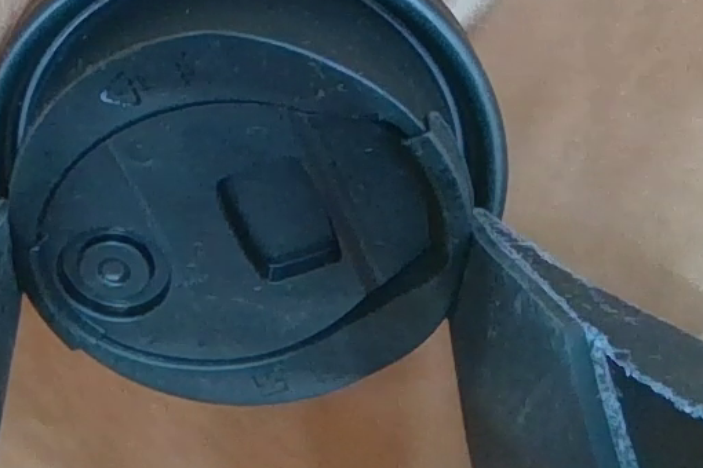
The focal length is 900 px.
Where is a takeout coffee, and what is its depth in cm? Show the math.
Pixel: (239, 164)
Edges: (7, 54), (467, 258)
Span in pixels = sqrt((467 - 7)^2 + (258 - 54)^2) = 503 px
Real span ≈ 7.5 cm
Depth = focal length * real span / span in pixels = 900 * 7.5 / 503 = 13.4 cm
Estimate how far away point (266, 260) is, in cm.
13.3
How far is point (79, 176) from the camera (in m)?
0.130
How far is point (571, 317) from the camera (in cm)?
9.6
